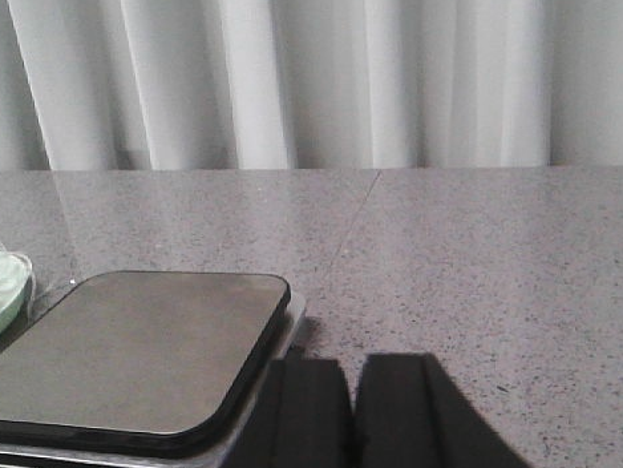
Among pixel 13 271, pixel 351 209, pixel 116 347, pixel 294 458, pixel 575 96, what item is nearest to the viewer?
pixel 294 458

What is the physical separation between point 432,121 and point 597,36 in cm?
17.4

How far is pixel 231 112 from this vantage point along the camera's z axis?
74.9cm

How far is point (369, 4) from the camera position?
0.630 m

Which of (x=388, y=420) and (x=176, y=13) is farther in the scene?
(x=176, y=13)

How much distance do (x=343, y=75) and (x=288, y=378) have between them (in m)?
0.620

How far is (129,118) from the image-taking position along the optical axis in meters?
0.791

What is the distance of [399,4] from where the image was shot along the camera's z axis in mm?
626

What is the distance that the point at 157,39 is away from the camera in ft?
2.283

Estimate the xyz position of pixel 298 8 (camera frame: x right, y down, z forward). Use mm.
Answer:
(-13, -232, 674)

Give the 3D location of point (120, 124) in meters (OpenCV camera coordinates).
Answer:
(-0.228, -0.131, 0.793)

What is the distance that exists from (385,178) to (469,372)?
0.324 m

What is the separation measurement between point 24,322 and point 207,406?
0.214 m

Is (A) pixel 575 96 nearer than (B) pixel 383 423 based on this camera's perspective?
No

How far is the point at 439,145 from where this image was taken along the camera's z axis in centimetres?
68.9

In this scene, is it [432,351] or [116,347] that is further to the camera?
[432,351]

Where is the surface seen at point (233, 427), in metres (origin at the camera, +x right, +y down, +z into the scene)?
(-0.035, 0.087, 0.300)

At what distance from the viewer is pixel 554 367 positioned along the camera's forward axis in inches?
13.82

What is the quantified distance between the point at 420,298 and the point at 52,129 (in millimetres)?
532

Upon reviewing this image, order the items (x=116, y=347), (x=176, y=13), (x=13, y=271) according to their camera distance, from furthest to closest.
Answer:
(x=176, y=13)
(x=13, y=271)
(x=116, y=347)

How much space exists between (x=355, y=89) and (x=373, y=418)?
24.67 inches

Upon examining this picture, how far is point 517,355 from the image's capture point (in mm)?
364

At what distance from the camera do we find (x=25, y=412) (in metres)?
0.304
